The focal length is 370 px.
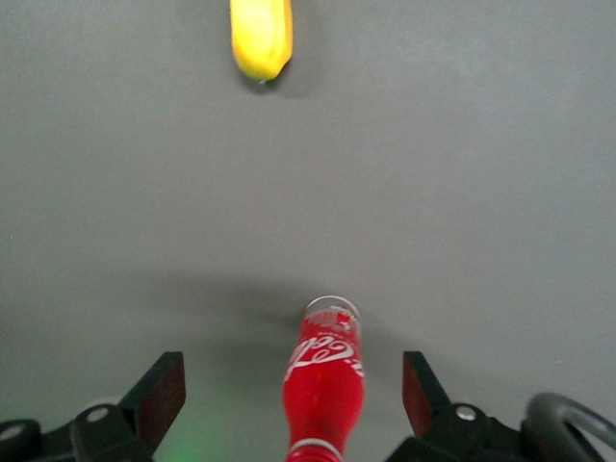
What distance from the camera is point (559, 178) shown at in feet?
0.98

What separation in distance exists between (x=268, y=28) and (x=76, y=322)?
1.034 feet

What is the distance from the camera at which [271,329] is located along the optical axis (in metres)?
0.34

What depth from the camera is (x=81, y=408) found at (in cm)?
36.8

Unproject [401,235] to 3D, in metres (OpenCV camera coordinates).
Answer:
(0.076, 0.003, 0.315)

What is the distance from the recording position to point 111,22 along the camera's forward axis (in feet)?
0.98

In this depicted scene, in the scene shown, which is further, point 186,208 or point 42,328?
point 42,328

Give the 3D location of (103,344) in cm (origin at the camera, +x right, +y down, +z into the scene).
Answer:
(-20.1, 10.8, 35.3)

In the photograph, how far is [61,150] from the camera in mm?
322

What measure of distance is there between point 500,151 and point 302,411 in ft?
0.81

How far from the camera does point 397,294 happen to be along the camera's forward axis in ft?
1.06

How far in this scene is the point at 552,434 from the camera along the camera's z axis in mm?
85

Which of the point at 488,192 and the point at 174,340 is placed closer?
the point at 488,192

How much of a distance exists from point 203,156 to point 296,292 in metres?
0.14

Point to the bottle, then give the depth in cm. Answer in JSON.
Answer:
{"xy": [324, 381], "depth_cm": 19.1}

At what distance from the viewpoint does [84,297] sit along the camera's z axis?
13.62 inches

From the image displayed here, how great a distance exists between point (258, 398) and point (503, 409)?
22.7cm

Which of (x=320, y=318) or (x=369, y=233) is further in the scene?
(x=369, y=233)
